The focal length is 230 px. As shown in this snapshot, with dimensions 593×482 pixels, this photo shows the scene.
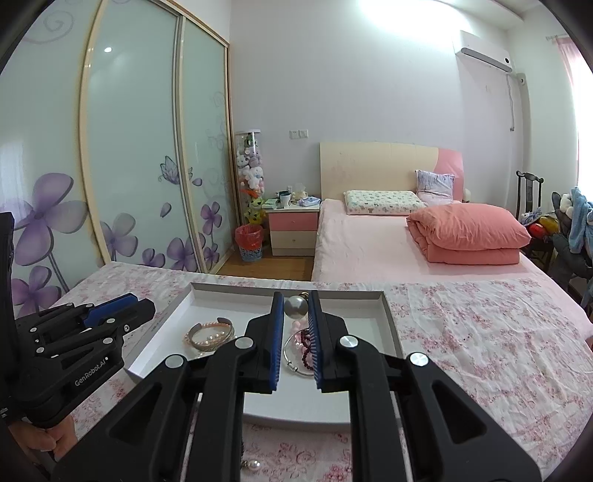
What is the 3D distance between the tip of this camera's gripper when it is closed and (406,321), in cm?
25.5

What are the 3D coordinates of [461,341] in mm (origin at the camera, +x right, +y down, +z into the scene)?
(236, 144, 239)

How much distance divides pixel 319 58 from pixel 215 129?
4.037 feet

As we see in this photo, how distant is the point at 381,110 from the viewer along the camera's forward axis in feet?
5.942

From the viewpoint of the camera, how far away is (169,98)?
1.145m

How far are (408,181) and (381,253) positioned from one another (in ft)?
3.875

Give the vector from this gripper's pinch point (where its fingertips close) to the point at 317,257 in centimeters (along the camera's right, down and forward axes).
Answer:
(11.1, 5.1, 107.2)

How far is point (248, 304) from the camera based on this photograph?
0.358m

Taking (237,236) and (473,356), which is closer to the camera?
(473,356)

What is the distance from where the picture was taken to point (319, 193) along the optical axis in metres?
2.210

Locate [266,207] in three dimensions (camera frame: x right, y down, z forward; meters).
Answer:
(-0.264, -0.301, 2.042)

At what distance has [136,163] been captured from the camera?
99.6 cm

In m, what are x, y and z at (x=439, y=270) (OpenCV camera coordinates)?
(0.699, 0.145, 0.956)

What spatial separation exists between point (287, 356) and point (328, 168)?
197.9 cm

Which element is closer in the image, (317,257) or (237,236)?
(317,257)

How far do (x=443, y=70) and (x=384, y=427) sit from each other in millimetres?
2763

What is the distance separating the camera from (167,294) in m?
0.392

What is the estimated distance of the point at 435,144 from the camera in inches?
71.92

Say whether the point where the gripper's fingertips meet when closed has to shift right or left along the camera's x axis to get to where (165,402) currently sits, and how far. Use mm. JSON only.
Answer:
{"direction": "left", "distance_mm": 37}

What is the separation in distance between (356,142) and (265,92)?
3.339 feet

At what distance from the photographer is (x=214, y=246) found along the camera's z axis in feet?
6.233

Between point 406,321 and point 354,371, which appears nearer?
point 354,371

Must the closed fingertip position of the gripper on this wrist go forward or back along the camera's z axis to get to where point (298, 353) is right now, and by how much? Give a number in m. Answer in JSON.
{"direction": "forward", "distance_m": 0.135}

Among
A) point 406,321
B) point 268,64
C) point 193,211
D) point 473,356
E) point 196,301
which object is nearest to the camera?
point 473,356

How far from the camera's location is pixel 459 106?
1610mm

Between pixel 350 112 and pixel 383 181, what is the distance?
728mm

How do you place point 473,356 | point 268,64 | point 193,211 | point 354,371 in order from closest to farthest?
point 354,371 → point 473,356 → point 193,211 → point 268,64
